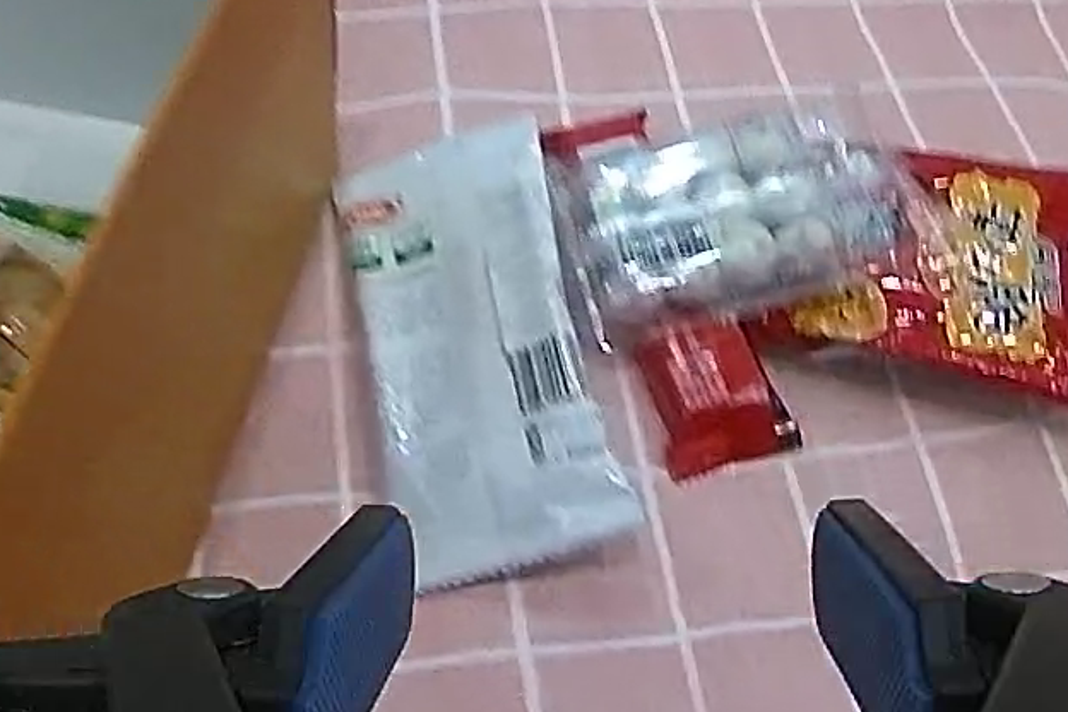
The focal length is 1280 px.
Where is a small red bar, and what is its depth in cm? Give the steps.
Position in the image: (714, 403)
Opposite edges: (695, 321), (736, 465)
Span in the image = √((736 - 695)² + (465 - 321)²) = 150 px
Physical span ≈ 3.9 cm
Distance = focal length · physical span / span in the image = 1280 · 3.9 / 150 = 33.3 cm
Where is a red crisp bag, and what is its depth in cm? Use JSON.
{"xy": [1015, 283], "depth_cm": 34.9}
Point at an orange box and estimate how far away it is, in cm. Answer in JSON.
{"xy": [195, 283], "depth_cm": 26.4}
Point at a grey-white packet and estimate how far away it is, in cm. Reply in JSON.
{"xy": [483, 370], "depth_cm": 31.7}
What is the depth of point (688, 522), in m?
0.32
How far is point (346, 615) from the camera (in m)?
0.12
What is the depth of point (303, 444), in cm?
31.9
